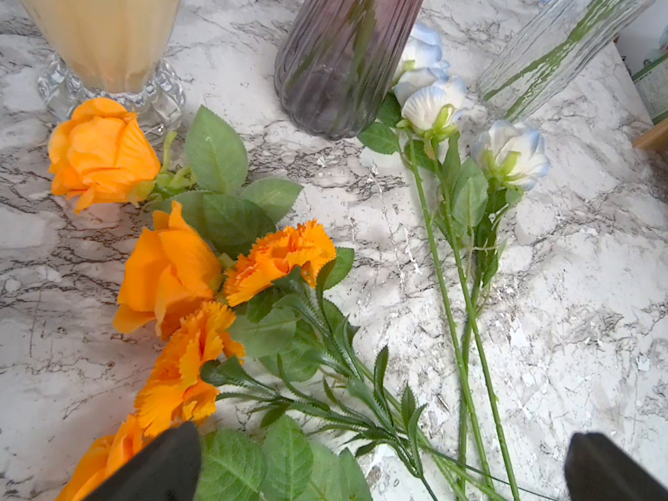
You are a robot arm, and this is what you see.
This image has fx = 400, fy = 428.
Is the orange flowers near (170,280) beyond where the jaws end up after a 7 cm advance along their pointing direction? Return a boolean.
True

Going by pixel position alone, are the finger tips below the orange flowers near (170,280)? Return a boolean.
True

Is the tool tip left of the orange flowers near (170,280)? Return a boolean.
False

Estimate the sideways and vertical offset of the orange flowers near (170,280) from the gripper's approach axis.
Left: 12.3 cm and down: 4.4 cm

